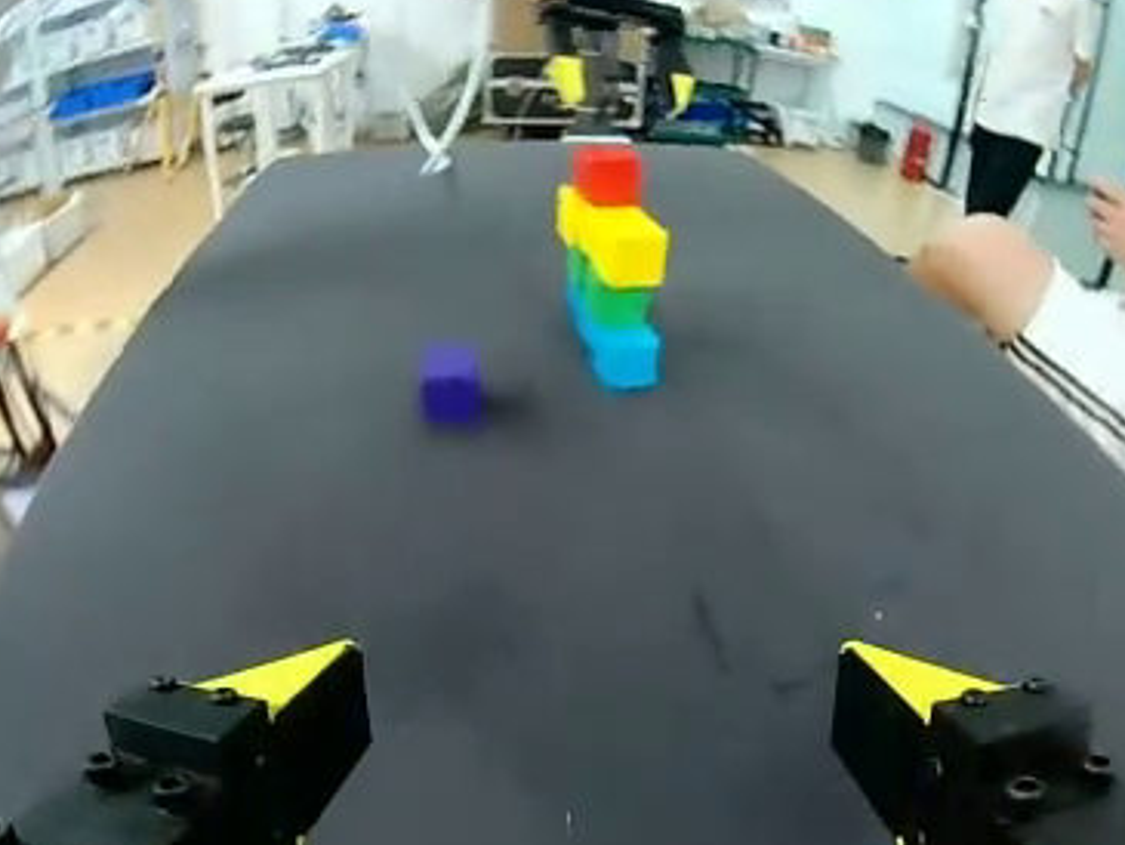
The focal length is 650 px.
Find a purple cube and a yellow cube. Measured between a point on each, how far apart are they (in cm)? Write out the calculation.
Purple cube: pixel (451, 377), depth ≈ 31.8 cm
Yellow cube: pixel (621, 239), depth ≈ 33.3 cm
Difference in the image plane ≈ 11.2 cm
Depth difference = 33.3 - 31.8 = 1.5 cm
Straight-line distance = √(difference in the image plane² + depth difference²) = √(11.2² + 1.5²) = 11.3 cm
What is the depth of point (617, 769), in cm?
19.6
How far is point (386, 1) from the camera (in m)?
3.368
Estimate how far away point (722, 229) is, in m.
0.604
